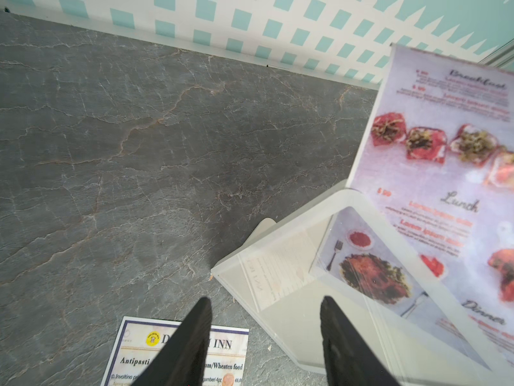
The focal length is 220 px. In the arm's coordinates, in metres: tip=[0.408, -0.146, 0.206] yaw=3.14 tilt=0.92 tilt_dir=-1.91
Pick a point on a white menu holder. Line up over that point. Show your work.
White menu holder: at (290, 299)
Going straight down, the gripper lands at: (200, 290)
Error right in the image: about 0.071 m
Error up in the image: about -0.005 m
Image right, in the arm's axes = (cos(yaw), sin(yaw)) = (cos(3.14), sin(3.14)) = (-1.000, 0.002)
Image up, in the arm's axes = (-sin(yaw), cos(yaw)) = (-0.002, -1.000)
Move = error right * image right + error up * image up = 0.071 * (-1.000, 0.002) + (-0.005) * (-0.002, -1.000) = (-0.071, 0.005) m
New position = tip + move = (0.408, -0.146) + (-0.071, 0.005) = (0.337, -0.141) m
Distance to move = sqrt((-0.071)^2 + 0.005^2) = 0.071 m
Lined up before moving (within 0.02 m)? 0.071 >= 0.02, so no
